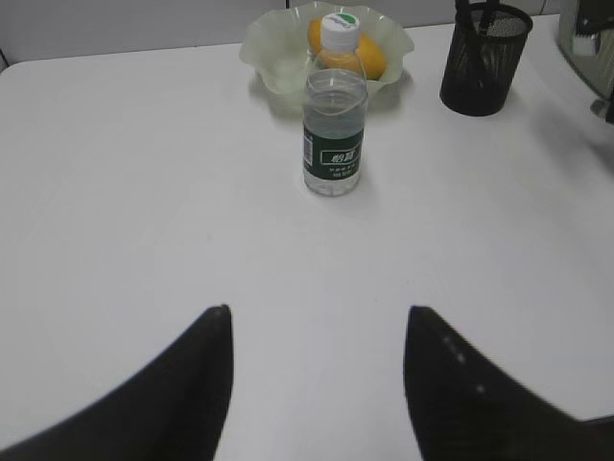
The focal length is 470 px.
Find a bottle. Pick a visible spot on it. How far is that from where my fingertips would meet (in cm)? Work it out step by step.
Where the fingertips would meet: pixel (317, 353), depth: about 12.0 cm
Bottle: pixel (336, 88), depth: about 39.8 cm
Forward = object depth - fingertip depth = 39.8 - 12.0 = 27.8 cm
Right of the fingertips: about 2.2 cm
Down from the fingertips: about -14.1 cm
Straight-line distance = sqrt(forward^2 + right^2 + down^2) = sqrt(27.8^2 + 2.2^2 + (-14.1)^2) = 31.2 cm
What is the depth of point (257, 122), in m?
0.560
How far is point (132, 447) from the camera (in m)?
0.063
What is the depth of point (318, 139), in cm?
42.8
